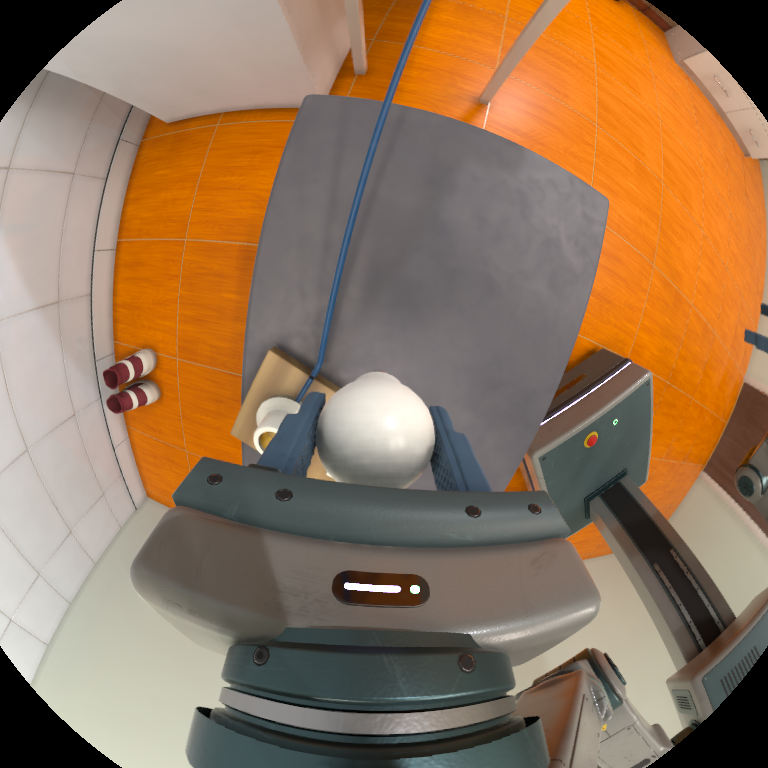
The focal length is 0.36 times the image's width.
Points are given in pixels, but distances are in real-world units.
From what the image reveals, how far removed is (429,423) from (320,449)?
0.051m

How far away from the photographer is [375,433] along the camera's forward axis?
0.363 ft

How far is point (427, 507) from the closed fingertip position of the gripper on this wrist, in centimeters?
9.7

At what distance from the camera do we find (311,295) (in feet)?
0.891

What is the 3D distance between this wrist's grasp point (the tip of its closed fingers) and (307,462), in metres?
0.056

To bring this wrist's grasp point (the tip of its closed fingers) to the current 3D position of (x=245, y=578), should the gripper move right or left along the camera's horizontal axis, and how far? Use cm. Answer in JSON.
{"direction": "left", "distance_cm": 2.2}

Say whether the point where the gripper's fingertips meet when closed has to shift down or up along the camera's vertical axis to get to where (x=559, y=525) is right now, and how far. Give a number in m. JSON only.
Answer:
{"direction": "down", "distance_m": 0.023}

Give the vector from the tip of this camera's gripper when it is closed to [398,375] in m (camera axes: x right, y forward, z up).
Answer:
(0.020, 0.143, 0.027)

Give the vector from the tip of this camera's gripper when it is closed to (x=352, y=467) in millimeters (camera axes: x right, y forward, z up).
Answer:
(-8, -51, -17)

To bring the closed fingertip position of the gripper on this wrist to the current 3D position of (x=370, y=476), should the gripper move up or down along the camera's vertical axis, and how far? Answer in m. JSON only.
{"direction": "down", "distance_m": 0.021}

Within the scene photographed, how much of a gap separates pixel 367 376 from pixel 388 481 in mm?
66

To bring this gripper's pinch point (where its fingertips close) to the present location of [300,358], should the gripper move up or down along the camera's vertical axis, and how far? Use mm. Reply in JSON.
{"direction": "up", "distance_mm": 46}

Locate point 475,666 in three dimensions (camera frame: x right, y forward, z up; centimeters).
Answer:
(1.4, 2.6, -4.4)

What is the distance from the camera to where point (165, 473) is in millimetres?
947

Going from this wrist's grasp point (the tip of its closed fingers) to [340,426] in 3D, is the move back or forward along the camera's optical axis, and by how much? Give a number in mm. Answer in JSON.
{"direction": "back", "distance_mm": 48}

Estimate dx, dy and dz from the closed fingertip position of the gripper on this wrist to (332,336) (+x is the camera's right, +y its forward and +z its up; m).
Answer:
(-0.050, 0.126, 0.068)

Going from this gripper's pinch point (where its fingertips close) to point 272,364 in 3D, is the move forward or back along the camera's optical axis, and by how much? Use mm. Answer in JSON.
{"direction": "forward", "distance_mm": 117}

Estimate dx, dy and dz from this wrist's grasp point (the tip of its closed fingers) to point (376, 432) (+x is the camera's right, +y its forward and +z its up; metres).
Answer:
(0.002, -0.052, -0.002)

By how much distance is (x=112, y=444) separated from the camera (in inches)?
30.30
